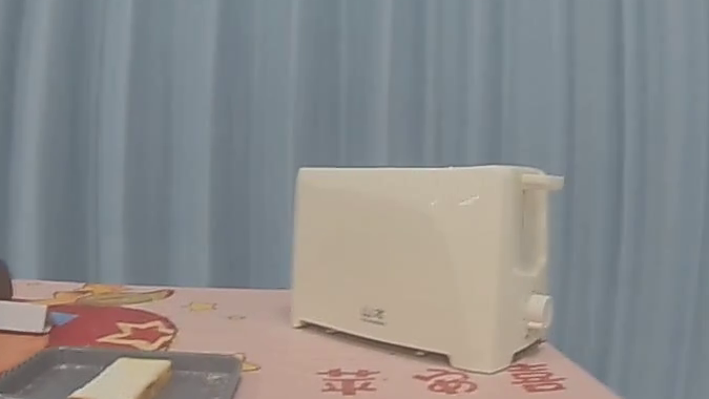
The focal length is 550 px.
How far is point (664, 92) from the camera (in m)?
1.26
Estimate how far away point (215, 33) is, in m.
1.18
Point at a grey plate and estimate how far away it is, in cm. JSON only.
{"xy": [204, 381], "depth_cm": 36.9}
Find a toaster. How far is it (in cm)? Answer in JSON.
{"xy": [428, 258], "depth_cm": 43.9}
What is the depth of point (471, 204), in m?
0.42
